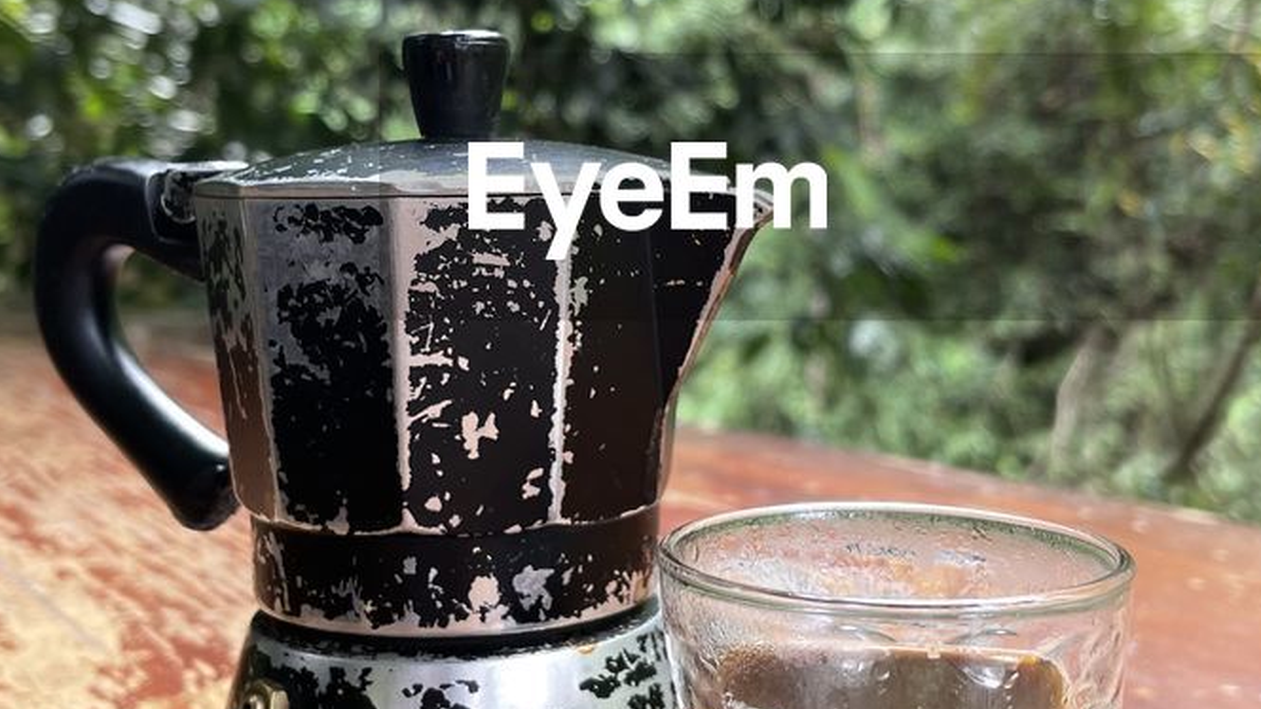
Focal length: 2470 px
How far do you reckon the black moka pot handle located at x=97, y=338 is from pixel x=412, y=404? roughly 74 millimetres
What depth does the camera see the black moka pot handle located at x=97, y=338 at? roughly 424 millimetres
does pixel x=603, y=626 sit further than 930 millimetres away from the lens no
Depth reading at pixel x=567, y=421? roughly 389 millimetres
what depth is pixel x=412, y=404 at roughly 379 millimetres
